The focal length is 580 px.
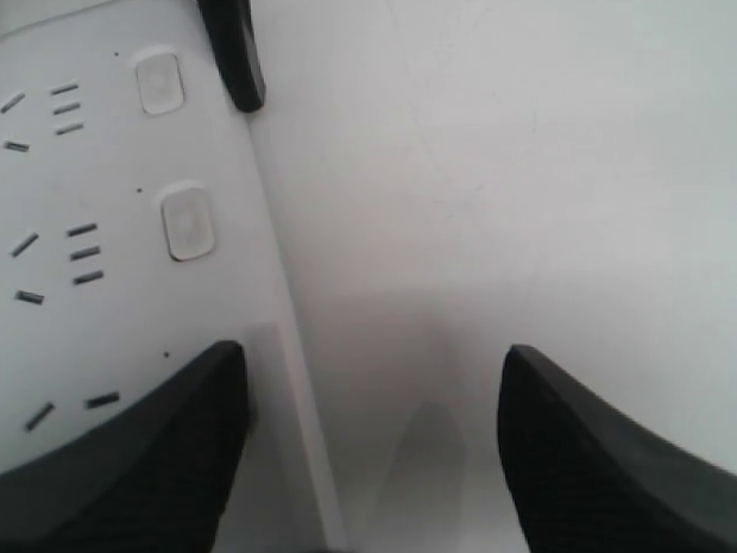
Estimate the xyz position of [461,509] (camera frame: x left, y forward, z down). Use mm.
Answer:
(-22, 144, 56)

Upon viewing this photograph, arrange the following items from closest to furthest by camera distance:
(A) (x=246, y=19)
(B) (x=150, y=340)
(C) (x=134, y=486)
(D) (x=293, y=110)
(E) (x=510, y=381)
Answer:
(C) (x=134, y=486)
(E) (x=510, y=381)
(B) (x=150, y=340)
(A) (x=246, y=19)
(D) (x=293, y=110)

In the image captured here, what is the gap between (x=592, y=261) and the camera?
0.16 m

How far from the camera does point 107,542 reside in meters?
0.06

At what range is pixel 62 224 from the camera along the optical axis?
144 millimetres

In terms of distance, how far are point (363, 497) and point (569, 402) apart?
72mm

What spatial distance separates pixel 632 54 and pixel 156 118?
5.44 inches

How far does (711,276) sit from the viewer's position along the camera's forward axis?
0.15m

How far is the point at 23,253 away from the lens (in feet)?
0.47

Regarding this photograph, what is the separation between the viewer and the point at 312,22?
0.614ft

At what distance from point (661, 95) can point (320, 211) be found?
10.4 centimetres

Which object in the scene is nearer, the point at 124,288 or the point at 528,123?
the point at 124,288

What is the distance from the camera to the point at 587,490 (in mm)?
81

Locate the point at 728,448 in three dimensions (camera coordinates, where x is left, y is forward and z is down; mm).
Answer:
(-85, 142, 41)

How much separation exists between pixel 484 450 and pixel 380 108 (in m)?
0.10

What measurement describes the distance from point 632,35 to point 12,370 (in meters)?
0.19

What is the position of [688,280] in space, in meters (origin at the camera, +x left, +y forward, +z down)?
(-0.083, 0.153, 0.001)

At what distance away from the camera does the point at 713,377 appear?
5.75 inches

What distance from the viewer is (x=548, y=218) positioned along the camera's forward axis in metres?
0.16

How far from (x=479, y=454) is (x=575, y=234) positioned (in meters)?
0.06

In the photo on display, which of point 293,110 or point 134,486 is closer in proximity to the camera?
point 134,486

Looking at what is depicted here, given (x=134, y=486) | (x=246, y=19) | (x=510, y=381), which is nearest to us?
(x=134, y=486)
